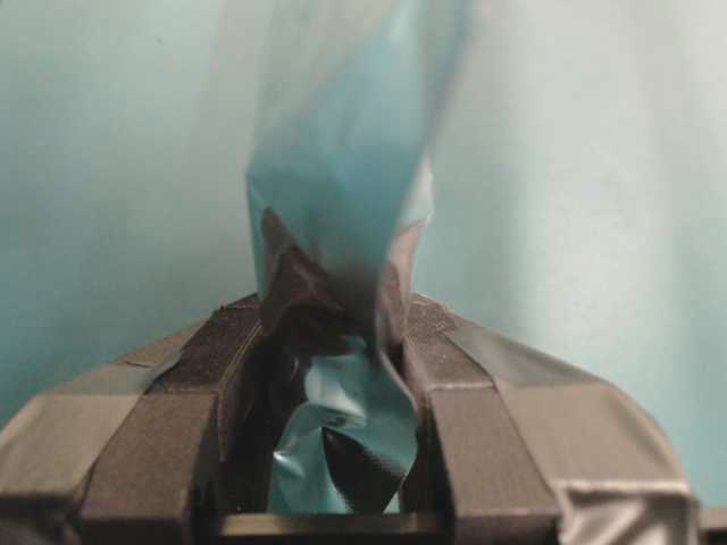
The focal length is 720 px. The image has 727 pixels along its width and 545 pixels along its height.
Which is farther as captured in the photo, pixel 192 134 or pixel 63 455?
pixel 192 134

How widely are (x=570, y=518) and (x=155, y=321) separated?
11.4cm

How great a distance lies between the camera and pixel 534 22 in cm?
21.5

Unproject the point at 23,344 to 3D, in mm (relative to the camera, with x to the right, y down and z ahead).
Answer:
(-71, 17, 156)

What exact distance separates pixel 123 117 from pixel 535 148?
4.23 inches

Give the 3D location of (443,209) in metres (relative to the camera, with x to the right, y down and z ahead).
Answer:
(0.023, -0.015, 0.183)

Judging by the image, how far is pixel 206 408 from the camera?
0.083 m

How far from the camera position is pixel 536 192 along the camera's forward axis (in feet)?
0.615

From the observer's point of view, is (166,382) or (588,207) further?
(588,207)

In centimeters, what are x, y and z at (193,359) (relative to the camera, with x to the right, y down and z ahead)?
(-2.2, 1.3, 9.9)

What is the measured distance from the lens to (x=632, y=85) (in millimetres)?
206

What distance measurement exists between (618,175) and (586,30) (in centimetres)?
5.2

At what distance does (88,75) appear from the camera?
18.5 centimetres

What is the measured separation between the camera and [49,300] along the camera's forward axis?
0.161m

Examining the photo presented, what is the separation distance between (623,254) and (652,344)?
2.4 cm

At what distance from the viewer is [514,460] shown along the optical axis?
2.90 inches

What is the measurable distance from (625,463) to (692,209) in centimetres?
13.8

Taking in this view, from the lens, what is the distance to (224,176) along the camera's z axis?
6.97 inches

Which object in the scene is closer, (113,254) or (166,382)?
(166,382)

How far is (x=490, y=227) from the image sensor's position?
7.18 inches

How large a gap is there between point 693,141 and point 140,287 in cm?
15.2
